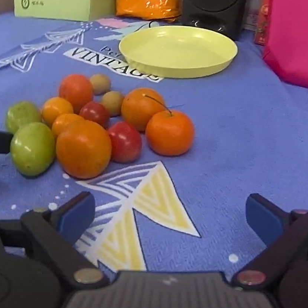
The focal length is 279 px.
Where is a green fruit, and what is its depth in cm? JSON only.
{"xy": [32, 147], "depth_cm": 20.8}
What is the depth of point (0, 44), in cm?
48.1
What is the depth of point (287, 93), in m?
0.365
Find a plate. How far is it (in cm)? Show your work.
Position in the image: (178, 51)
Opposite edges: (119, 51), (237, 51)
Size in the image = 237 − 119 = 118 px
Real size ≈ 18.9 cm
Distance from the camera = focal length × real size ÷ size in the image = 279 × 18.9 ÷ 118 = 44.7 cm
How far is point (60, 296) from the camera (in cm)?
4.8
